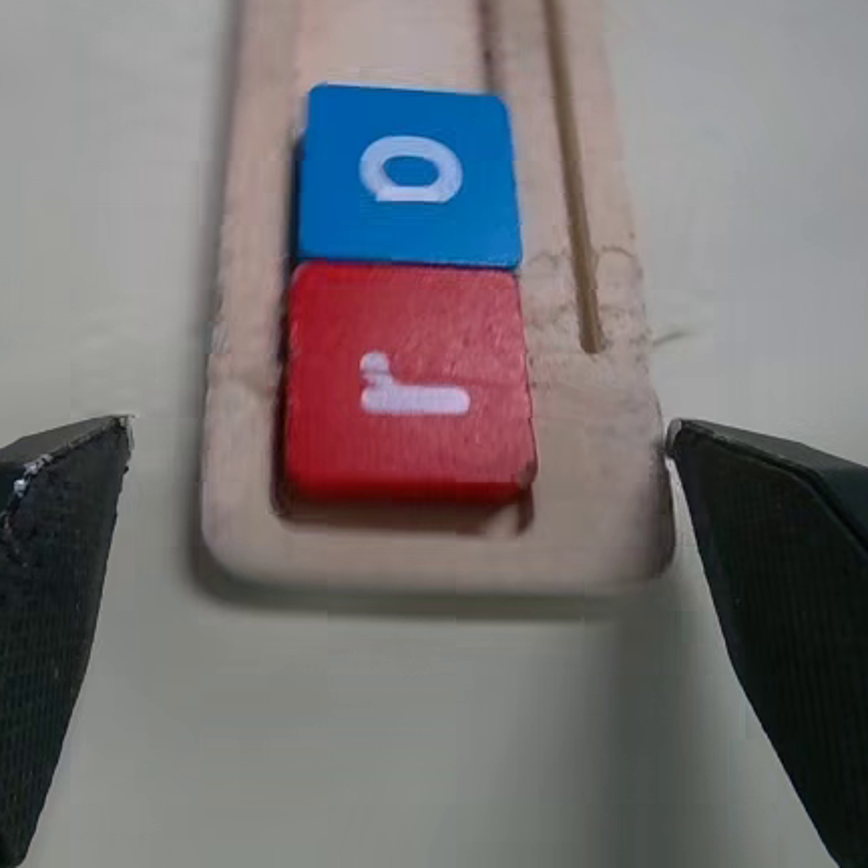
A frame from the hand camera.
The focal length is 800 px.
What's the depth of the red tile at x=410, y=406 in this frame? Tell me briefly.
From the lens, the red tile at x=410, y=406 is about 3.7 in away.
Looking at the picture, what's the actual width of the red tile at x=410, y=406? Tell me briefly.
The red tile at x=410, y=406 measures 1.1 in across.
